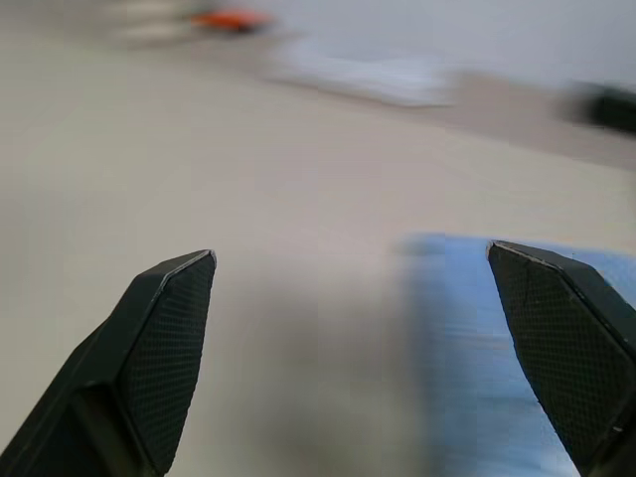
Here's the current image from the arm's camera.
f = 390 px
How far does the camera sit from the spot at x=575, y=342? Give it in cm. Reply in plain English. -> The spot at x=575, y=342 sits 6.8 cm from the camera.
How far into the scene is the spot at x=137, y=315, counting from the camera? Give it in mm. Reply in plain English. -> In this image, the depth of the spot at x=137, y=315 is roughly 65 mm.
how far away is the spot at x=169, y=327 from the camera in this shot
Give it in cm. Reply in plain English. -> The spot at x=169, y=327 lies at roughly 7.2 cm from the camera.
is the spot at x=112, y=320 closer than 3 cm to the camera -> No
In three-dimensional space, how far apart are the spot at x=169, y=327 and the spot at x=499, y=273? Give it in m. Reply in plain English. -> A straight line from the spot at x=169, y=327 to the spot at x=499, y=273 would be 0.077 m long.
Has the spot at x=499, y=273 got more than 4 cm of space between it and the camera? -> Yes
